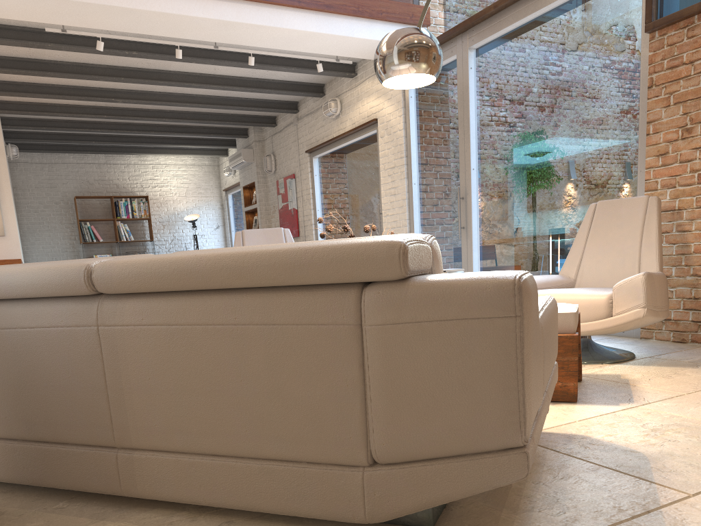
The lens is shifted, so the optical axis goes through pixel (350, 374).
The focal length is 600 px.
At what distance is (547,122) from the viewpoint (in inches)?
195

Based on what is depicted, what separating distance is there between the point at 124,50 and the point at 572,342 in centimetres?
566

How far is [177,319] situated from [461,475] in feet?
2.72

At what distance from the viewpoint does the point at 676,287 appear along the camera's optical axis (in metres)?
4.05

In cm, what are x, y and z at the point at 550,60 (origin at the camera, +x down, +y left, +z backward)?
(-254, -161, -483)

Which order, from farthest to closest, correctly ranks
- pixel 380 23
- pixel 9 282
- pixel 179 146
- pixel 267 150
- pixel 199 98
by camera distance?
pixel 179 146
pixel 267 150
pixel 199 98
pixel 380 23
pixel 9 282

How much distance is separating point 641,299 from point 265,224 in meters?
8.16

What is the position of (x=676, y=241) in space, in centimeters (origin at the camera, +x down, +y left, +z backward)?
(-89, -219, -400)

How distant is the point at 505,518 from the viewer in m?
1.57

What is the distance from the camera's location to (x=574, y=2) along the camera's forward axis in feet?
14.9

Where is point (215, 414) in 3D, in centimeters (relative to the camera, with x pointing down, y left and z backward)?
(11, 36, -158)

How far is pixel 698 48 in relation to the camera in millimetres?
3705

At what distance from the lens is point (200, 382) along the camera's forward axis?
5.18 ft

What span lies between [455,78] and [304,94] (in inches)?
109

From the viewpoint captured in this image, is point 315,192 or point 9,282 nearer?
point 9,282

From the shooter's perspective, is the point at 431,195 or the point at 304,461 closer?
the point at 304,461

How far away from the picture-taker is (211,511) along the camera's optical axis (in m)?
1.74

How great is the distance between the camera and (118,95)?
7726 mm

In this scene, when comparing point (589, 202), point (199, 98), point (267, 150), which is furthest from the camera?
point (267, 150)

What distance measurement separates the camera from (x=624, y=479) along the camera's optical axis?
1.79 m

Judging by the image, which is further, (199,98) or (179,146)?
(179,146)

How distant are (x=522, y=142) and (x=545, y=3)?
1.03 metres

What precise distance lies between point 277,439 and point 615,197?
3.95 metres
